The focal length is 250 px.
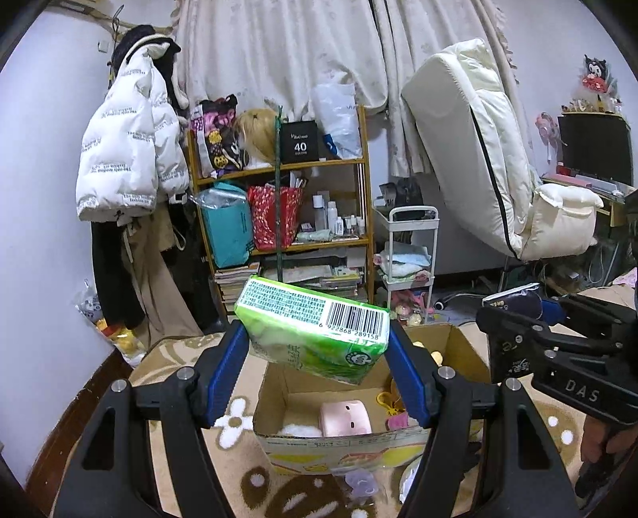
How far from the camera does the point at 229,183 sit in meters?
0.903

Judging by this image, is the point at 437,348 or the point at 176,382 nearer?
the point at 176,382

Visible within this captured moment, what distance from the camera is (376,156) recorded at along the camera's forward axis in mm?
1136

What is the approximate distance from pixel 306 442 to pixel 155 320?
1031 millimetres

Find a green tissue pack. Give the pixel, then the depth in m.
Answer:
[315,333], 0.105 m

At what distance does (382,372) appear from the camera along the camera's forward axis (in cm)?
31.6

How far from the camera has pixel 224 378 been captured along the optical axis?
0.255 ft

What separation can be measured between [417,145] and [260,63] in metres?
0.849

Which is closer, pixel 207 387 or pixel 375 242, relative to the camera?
pixel 207 387

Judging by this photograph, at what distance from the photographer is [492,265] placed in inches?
51.88

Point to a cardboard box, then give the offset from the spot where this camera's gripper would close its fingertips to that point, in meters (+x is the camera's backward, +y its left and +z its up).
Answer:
(339, 442), offset (-0.037, -0.021, -0.121)

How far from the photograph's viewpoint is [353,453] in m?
0.178

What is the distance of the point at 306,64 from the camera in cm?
85.8

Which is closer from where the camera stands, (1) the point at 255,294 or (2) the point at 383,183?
(1) the point at 255,294

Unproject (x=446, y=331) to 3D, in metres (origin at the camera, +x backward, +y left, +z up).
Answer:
(-0.296, -0.181, -0.099)

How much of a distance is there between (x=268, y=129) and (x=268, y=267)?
584 mm

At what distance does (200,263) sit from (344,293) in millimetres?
678

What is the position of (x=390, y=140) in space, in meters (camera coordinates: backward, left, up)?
(-1.031, -0.357, 0.568)

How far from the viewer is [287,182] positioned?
91.8 centimetres
